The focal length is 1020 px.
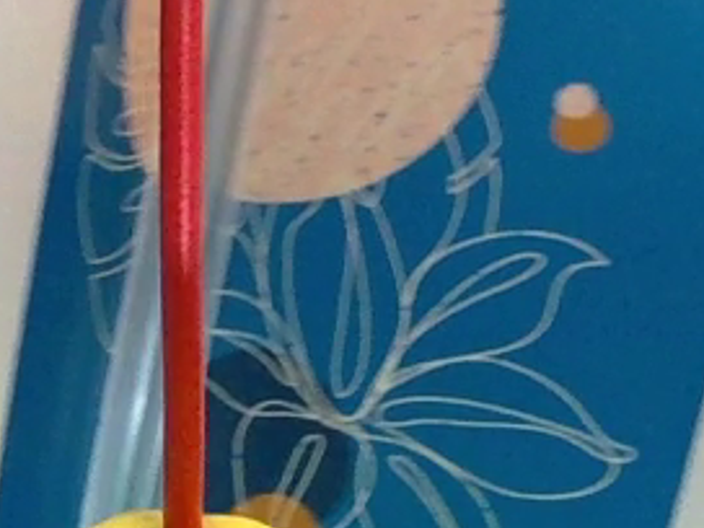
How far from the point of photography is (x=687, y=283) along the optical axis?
52.0 centimetres

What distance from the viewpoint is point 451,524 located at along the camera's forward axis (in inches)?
22.05

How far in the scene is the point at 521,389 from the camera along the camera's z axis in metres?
0.544

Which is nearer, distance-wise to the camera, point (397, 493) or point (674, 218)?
point (674, 218)

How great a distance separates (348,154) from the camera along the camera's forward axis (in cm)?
55.1

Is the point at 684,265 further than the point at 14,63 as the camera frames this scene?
Yes

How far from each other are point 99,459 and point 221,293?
0.376 ft

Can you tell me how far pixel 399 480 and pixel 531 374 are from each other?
0.299 feet

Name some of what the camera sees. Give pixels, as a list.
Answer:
- red cable (182, 249)

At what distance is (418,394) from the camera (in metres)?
0.557

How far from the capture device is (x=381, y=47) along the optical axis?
1.775ft

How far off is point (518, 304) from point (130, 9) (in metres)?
0.244

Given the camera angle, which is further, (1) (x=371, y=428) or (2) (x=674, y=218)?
(1) (x=371, y=428)

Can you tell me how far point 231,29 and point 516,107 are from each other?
0.153 metres

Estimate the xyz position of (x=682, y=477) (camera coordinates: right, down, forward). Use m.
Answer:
(0.155, 0.101, 0.530)

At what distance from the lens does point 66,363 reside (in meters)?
0.499

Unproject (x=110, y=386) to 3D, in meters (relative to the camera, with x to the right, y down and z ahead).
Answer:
(-0.133, 0.068, 0.552)

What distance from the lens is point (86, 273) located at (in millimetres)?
496
